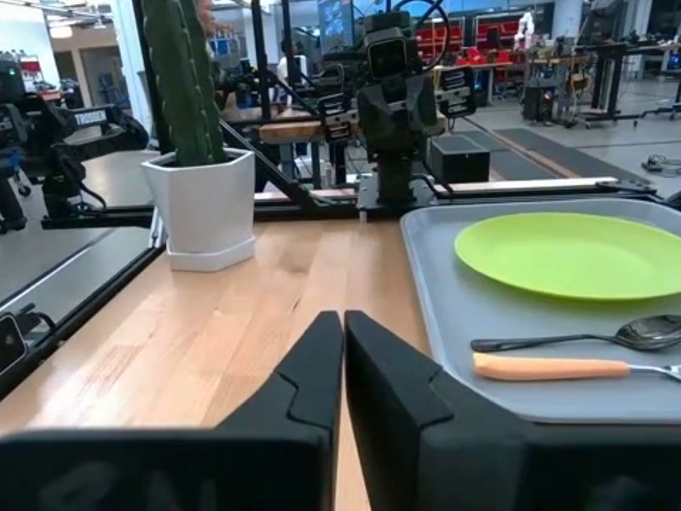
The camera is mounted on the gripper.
<question>Give the depth of the plate at 583,252 relative to the camera. A rough figure will do. Say it as you would aloud.</question>
<answer>Five hundred sixty-seven millimetres.</answer>
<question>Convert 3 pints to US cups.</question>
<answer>6 US cups</answer>
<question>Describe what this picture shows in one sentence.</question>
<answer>A black gripper points over a wooden tabletop holding a potted cactus and a gray tray with a green plate and utensils, with robot arms and a workshop behind.</answer>
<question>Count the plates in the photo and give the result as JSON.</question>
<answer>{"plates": 1}</answer>
<question>Looking at this photo, is the spot at 181,182 farther from the camera than the spot at 73,387?</question>
<answer>Yes.</answer>
<question>Quick one: depth of the spot at 108,262? A rough figure will do. Say it as you would aloud.</question>
<answer>Six hundred twenty-four millimetres.</answer>
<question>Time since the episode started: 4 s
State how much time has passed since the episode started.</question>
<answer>4 seconds have passed since the episode started.</answer>
<question>Which object lies further away from the lens, the spot at 617,214 or the tray at 445,285?</question>
<answer>The spot at 617,214.</answer>
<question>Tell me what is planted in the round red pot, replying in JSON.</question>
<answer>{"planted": "cactus", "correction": "the pot is white and faceted, not round and red"}</answer>
